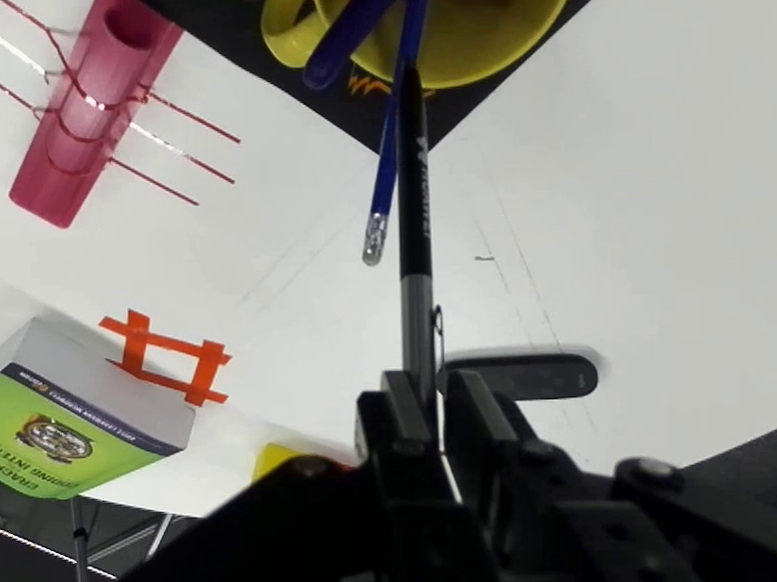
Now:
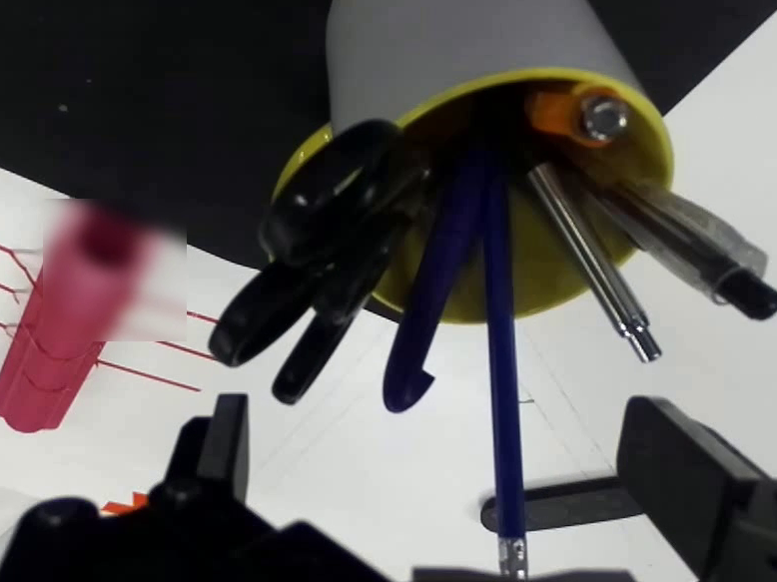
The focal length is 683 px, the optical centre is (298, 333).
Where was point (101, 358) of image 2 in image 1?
[115, 156]
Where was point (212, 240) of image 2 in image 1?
[223, 40]
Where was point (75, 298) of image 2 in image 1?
[97, 75]
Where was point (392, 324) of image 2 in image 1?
[375, 160]
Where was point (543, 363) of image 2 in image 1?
[506, 219]
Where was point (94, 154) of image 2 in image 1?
out of view
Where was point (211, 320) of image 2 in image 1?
[215, 130]
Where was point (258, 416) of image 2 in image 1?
[247, 241]
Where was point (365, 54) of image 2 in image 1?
out of view
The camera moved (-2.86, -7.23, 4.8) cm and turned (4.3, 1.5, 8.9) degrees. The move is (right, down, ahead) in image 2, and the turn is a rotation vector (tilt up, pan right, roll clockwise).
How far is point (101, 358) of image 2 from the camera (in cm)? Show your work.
Same point in image 1: (115, 156)
Lens distortion: small
With the camera's turn undone = (115, 156) rotated by (-4.3, -1.5, -8.9) degrees = (77, 240)
Shift in y = 240 − 358 = -118 px
Pixels from centre = 240 − 333 = -93 px
Depth = (focal length × move down − pixels from centre × move ahead) / shift = (683 × (-7.23) − (-93) × 4.8) / (-118) = (-4938.09 − (-446.4)) / (-118) = -4491.69 / (-118) = 38.1 cm
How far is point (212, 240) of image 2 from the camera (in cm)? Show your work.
Same point in image 1: (223, 40)
Lens distortion: small
With the camera's turn undone = (223, 40) rotated by (-4.3, -1.5, -8.9) degrees = (168, 114)
Shift in y = 114 − 240 = -126 px
Pixels from centre = 114 − 333 = -219 px
Depth = (focal length × move down − pixels from centre × move ahead) / shift = (683 × (-7.23) − (-219) × 4.8) / (-126) = (-4938.09 − (-1051.2)) / (-126) = -3886.89 / (-126) = 30.8 cm
